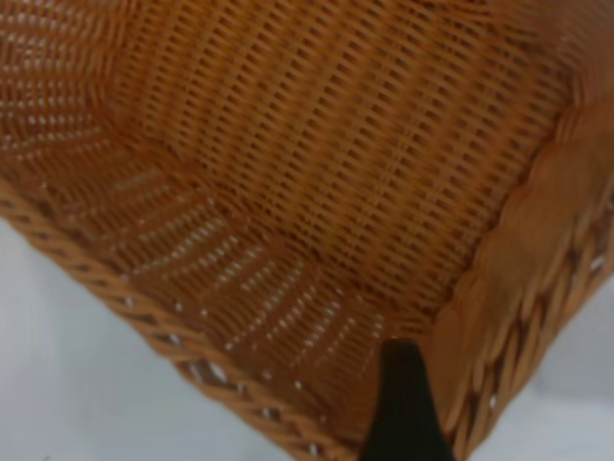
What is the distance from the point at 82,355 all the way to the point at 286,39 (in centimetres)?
21.8

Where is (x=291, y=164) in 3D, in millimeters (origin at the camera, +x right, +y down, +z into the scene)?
(-5, -33, 274)

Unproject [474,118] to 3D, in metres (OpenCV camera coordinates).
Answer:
(0.071, -0.048, 0.242)

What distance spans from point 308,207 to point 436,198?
0.193ft

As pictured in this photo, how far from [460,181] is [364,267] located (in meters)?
0.056

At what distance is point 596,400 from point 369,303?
97 millimetres

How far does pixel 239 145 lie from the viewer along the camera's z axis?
0.284 m

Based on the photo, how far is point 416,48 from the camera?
0.820 ft

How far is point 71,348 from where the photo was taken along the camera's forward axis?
0.352 m

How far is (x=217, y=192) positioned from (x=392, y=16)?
0.115 meters

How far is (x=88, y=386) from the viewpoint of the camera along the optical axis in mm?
347

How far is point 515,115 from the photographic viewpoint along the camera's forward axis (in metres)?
0.237

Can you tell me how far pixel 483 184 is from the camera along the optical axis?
0.241 metres

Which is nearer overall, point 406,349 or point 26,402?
point 406,349

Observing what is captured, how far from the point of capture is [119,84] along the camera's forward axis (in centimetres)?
30.4

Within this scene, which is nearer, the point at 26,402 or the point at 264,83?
the point at 264,83

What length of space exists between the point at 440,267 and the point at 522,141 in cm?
6.0

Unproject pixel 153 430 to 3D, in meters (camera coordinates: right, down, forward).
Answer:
(-0.083, 0.109, 0.328)

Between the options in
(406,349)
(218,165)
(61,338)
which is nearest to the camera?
(406,349)

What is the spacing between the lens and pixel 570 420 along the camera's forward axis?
0.239 metres

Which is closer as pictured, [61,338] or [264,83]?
[264,83]

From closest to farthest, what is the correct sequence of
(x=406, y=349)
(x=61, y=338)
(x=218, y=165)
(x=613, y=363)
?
(x=406, y=349)
(x=613, y=363)
(x=218, y=165)
(x=61, y=338)

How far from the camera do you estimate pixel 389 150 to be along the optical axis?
25.5cm
